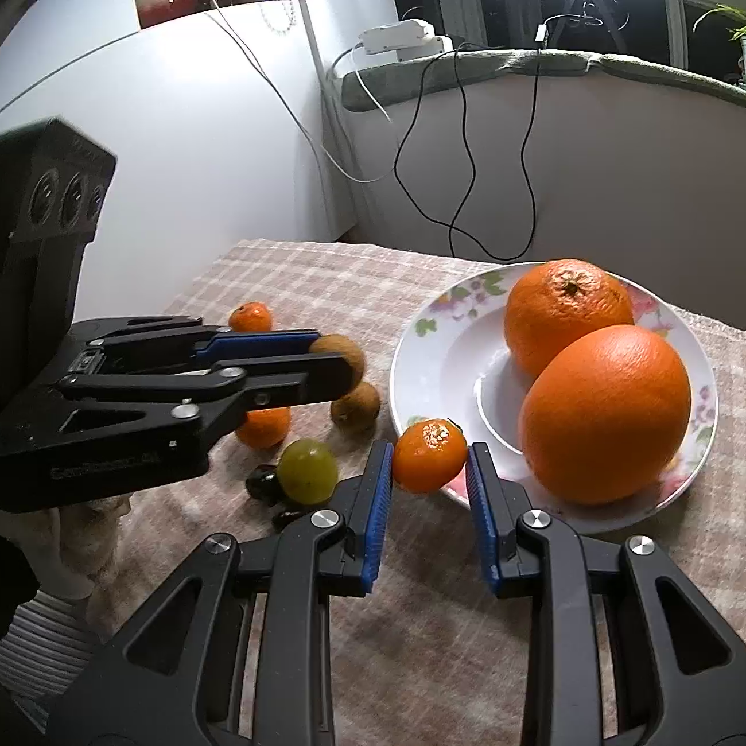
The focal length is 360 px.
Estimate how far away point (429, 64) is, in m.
0.395
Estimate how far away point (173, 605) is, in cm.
4.5
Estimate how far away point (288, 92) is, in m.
0.443
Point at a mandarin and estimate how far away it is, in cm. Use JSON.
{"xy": [263, 427], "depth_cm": 18.9}
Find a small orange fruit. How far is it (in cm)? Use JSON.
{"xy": [430, 454], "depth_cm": 11.2}
